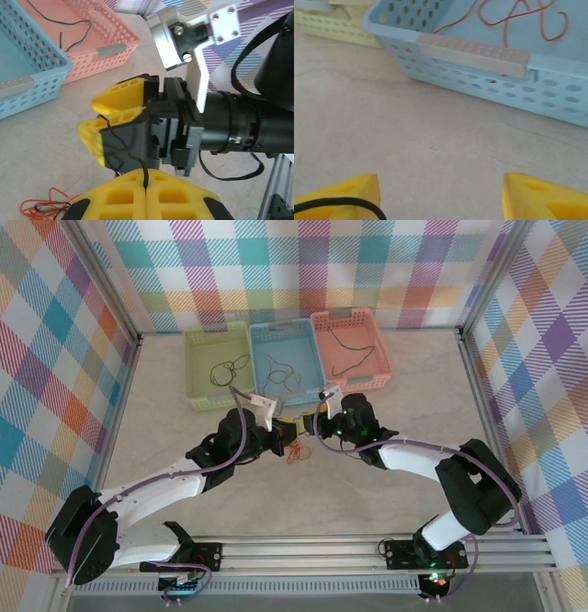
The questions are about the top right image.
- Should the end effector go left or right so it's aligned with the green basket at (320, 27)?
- Left.
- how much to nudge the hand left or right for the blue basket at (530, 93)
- 68 millimeters right.
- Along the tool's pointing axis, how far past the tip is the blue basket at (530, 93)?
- 111 millimeters.
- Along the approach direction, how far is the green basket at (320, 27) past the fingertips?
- 278 millimeters.
